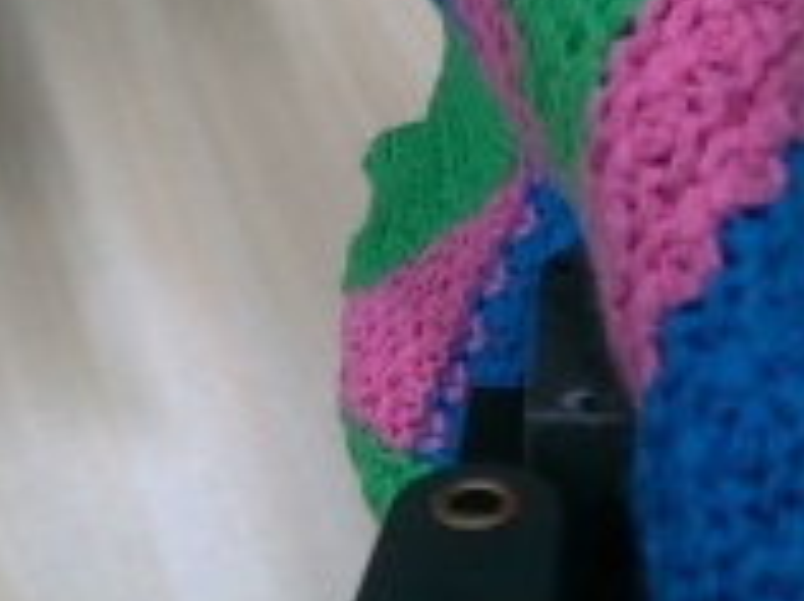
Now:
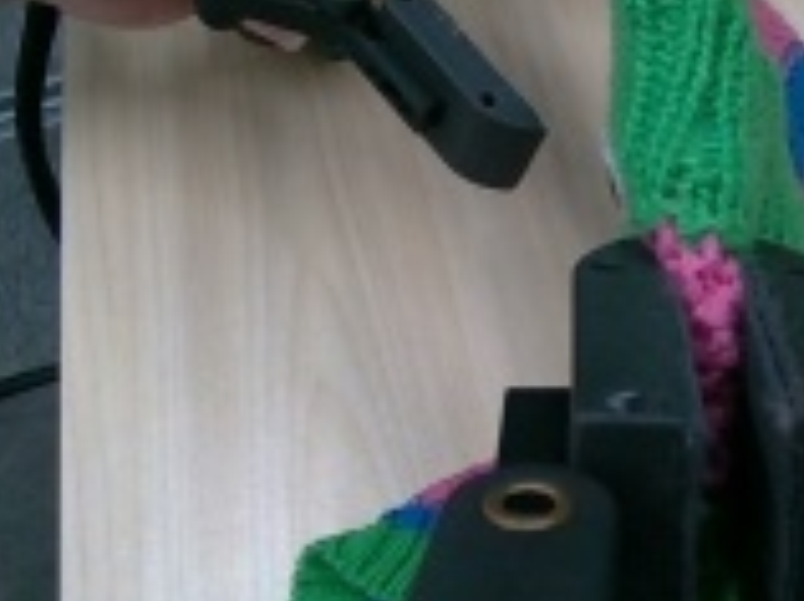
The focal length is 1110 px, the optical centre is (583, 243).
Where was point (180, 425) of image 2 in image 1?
out of view
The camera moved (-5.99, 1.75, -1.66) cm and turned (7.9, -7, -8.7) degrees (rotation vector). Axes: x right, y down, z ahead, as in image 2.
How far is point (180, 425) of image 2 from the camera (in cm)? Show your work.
Same point in image 1: out of view, so can't triangulate
Depth by eye ≈ 28.0 cm
